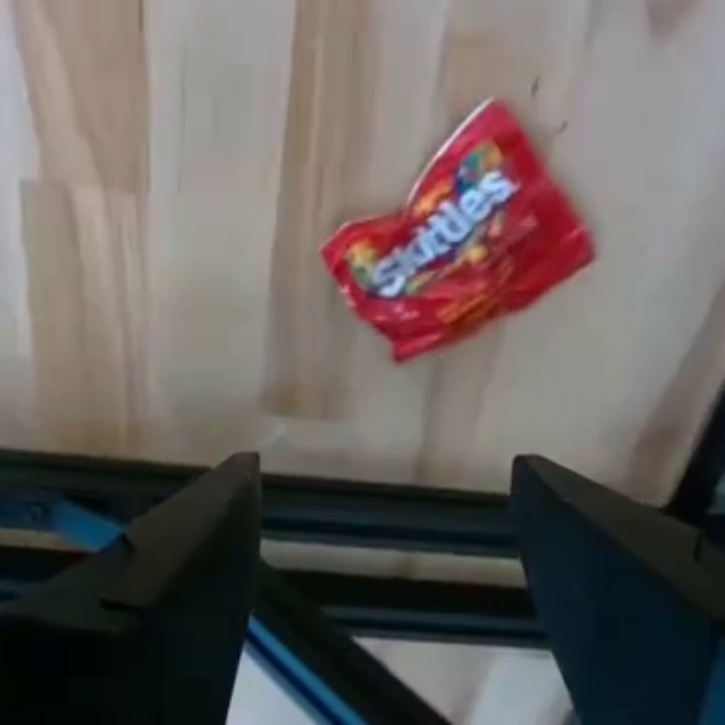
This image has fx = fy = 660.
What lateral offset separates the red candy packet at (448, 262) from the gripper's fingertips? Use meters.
0.030 meters to the right
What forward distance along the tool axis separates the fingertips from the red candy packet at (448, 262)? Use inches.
5.0 inches
